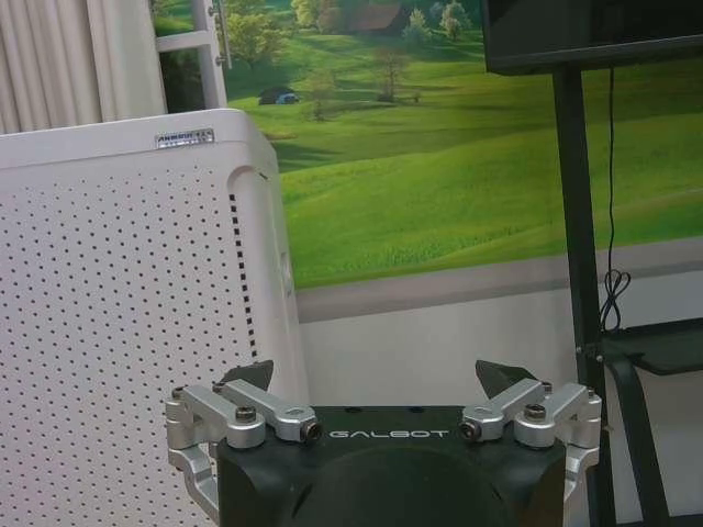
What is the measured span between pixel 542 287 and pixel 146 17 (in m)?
1.090

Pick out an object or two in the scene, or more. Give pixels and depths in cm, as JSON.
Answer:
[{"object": "appliance", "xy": [122, 331], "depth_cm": 52.7}]

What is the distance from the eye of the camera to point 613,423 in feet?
3.541

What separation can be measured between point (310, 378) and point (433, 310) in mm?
347

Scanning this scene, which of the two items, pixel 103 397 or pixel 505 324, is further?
pixel 505 324

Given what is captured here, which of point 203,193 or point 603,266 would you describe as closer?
point 203,193

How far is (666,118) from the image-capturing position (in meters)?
1.020

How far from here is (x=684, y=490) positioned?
110.1cm

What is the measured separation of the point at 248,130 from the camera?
0.546m

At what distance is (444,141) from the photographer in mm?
1024

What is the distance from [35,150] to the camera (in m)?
0.507

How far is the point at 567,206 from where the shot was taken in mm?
917

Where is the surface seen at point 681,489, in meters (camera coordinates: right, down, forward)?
(0.850, 0.575, 1.101)

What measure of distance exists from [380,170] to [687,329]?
2.596 ft

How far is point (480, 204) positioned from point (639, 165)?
39.6cm

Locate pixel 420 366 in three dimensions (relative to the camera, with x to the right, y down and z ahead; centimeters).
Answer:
(16.8, 24.6, 107.0)

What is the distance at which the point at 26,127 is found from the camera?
2.829ft
